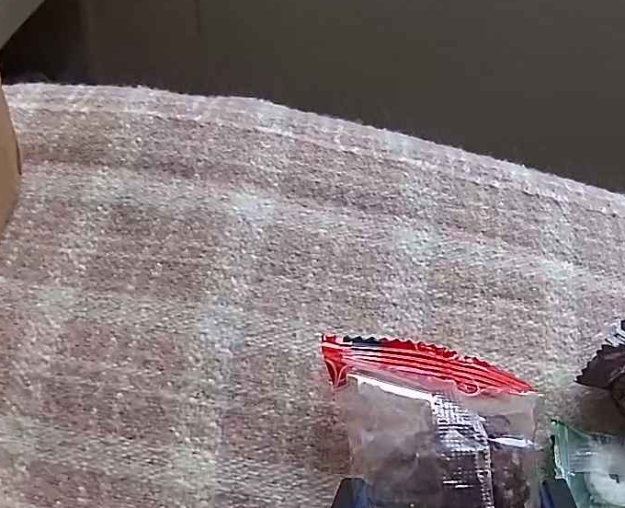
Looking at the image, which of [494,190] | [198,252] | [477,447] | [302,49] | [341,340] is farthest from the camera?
[302,49]

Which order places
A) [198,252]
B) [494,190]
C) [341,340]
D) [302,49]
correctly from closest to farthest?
[341,340] → [198,252] → [494,190] → [302,49]

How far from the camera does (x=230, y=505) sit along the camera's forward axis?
119 millimetres

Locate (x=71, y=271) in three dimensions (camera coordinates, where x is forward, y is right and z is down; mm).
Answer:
(152, -70, 3)

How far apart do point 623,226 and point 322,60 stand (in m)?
0.460

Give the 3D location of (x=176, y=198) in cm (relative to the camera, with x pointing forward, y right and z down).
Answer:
(16.7, -4.1, -1.7)

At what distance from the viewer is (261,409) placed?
13.3 centimetres

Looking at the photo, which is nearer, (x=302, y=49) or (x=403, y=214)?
(x=403, y=214)

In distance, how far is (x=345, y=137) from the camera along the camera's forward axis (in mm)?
194

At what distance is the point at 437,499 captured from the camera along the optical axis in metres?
0.099

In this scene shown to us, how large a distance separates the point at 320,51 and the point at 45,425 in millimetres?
522

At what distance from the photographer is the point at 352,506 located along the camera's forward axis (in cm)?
10.0

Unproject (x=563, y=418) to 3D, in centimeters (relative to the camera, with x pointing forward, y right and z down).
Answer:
(13.8, 6.8, 4.4)

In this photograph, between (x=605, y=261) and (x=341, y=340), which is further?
(x=605, y=261)

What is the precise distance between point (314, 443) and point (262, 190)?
7.9 cm

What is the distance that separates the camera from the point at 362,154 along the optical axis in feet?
0.610

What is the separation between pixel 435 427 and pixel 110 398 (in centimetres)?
7.9

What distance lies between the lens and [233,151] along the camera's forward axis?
17.9 cm

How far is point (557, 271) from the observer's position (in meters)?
0.168

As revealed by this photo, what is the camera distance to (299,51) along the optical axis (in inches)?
22.89

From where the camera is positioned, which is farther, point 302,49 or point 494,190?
point 302,49

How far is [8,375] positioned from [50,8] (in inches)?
21.89
